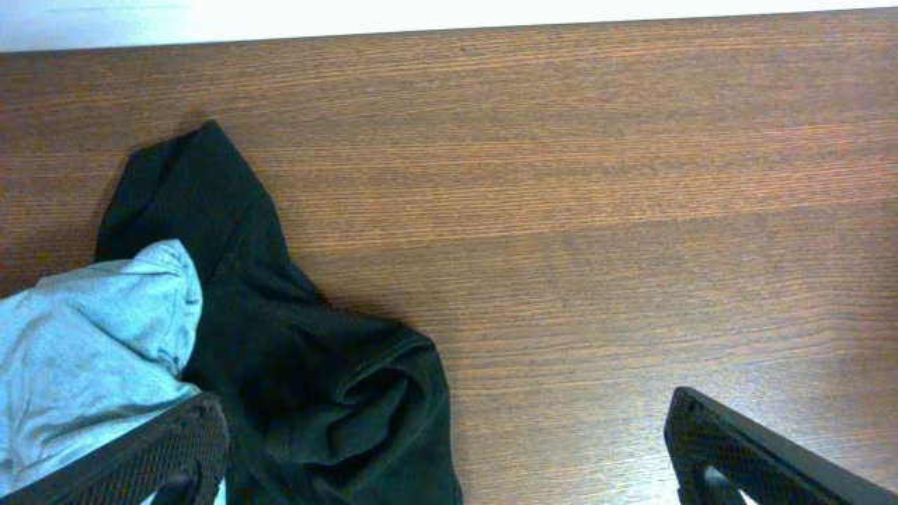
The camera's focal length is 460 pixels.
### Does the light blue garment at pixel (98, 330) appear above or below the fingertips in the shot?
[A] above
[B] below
A

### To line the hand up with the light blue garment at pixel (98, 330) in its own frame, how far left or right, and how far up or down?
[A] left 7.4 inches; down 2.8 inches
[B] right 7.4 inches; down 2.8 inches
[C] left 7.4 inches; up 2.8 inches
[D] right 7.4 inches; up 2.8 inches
A

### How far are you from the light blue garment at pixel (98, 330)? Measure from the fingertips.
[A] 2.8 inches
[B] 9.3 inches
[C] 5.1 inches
B

